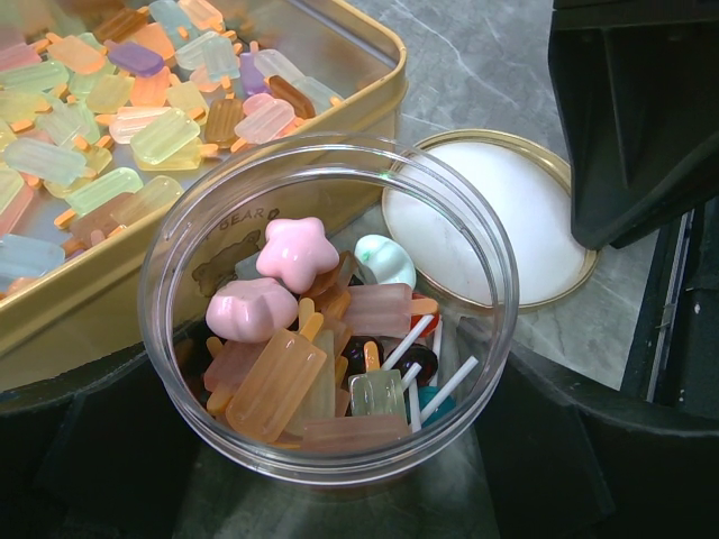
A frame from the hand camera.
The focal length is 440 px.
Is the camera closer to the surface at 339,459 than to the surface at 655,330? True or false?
true
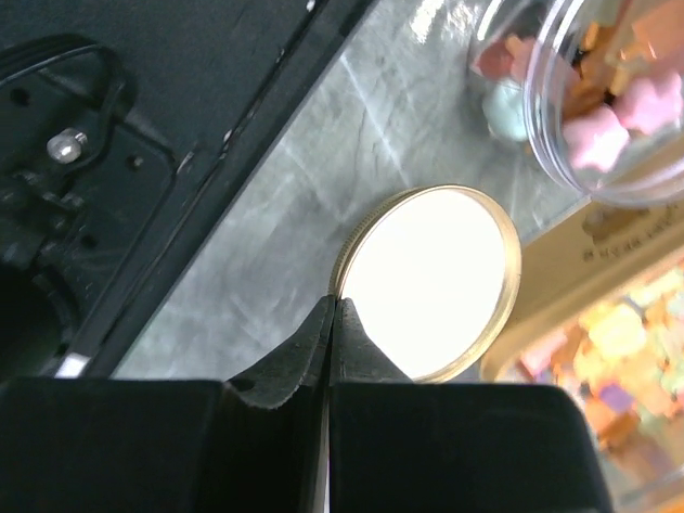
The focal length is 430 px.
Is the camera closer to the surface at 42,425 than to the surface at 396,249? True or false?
true
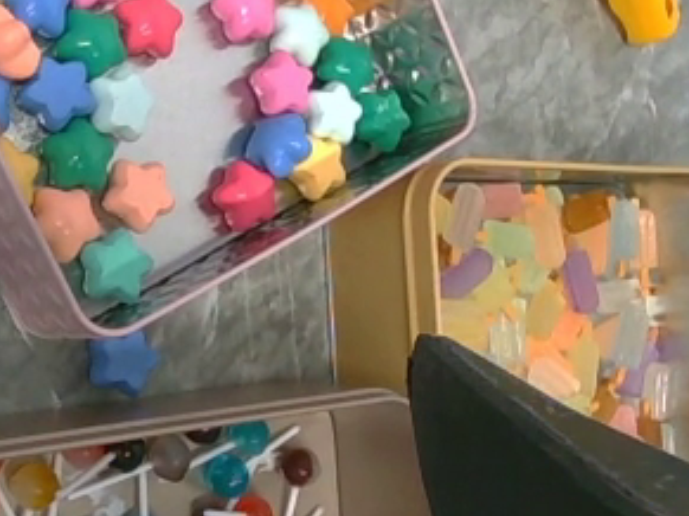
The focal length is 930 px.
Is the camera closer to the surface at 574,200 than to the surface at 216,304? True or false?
false
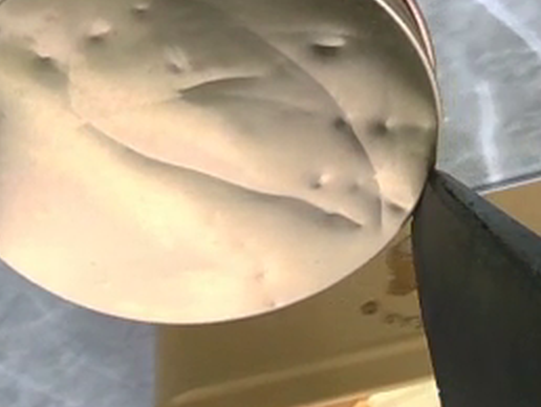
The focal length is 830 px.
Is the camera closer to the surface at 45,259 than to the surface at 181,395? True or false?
true
